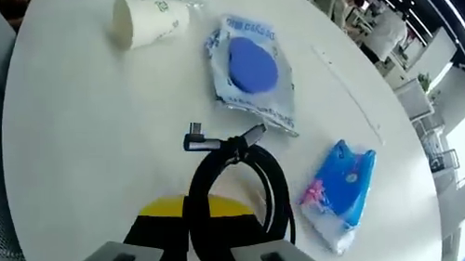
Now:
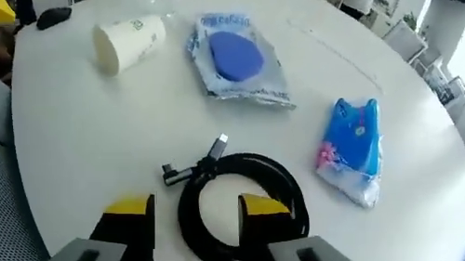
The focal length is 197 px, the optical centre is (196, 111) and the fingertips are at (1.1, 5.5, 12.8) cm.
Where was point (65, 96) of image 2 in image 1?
[70, 57]
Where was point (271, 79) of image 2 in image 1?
[281, 100]
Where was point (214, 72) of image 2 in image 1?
[226, 77]
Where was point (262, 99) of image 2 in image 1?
[268, 120]
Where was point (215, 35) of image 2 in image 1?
[237, 39]
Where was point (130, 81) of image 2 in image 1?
[140, 60]
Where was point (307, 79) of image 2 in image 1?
[314, 110]
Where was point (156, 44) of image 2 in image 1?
[176, 31]
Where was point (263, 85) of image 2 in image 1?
[272, 105]
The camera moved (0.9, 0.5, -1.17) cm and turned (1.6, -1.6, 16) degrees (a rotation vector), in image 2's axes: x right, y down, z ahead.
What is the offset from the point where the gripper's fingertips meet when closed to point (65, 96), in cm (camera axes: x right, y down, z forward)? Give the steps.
Match in image 1: (70, 57)
Lens distortion: too large to triangulate
Estimated depth ≈ 21.0 cm
Right of the camera ≈ -16.6 cm
Down from the camera ≈ -2.0 cm
Offset = (right, down, depth) - fingertips = (-16.6, -2.0, 21.0) - (1.1, 5.5, 12.8) = (-17.7, -7.5, 8.2) cm
Would closing now pinch that exact spot? no
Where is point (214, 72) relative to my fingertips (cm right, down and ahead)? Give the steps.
Match in image 1: (226, 77)
Lens distortion: small
Without the rotation = (226, 77) rotated by (-1.6, 1.6, -16) degrees = (222, 75)
Parallax in x = 222 - 214 = 8 px, too small to triangulate
Estimated depth ≈ 24.1 cm
Right of the camera = (x - centre x) · depth / focal length = (214 - 196) · 24.1 / 197 = 2.2 cm
Down from the camera = (y - centre y) · depth / focal length = (72 - 111) · 24.1 / 197 = -4.8 cm
Offset = (right, down, depth) - fingertips = (2.2, -4.8, 24.1) - (1.1, 5.5, 12.8) = (1.1, -10.3, 11.3) cm
Would closing now pinch that exact spot? no
